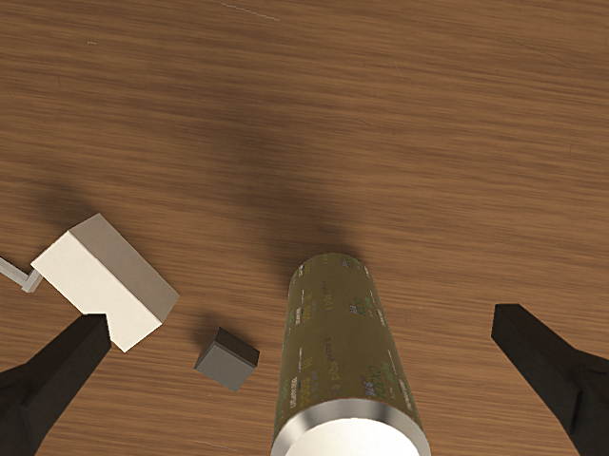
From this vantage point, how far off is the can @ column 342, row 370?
Around 14.3 centimeters.
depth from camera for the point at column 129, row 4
Around 21.4 centimeters.
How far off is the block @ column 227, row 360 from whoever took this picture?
Around 25.7 centimeters.
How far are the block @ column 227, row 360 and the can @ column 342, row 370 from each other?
Around 13.2 centimeters.
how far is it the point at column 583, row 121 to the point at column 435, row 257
Around 10.9 centimeters.
